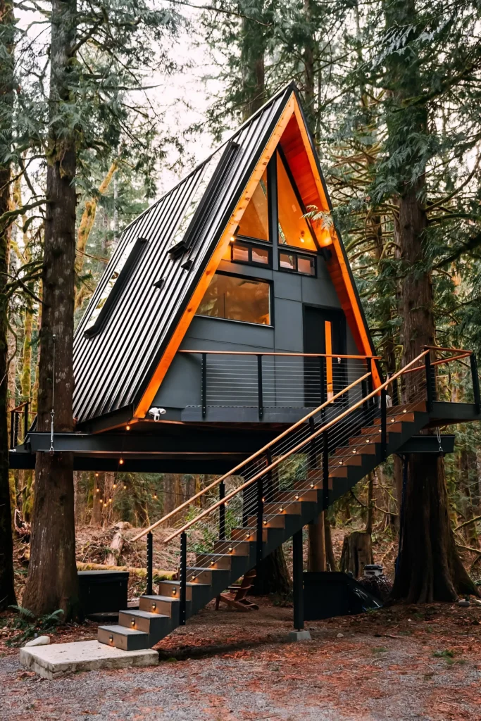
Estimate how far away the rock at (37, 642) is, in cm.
910.5
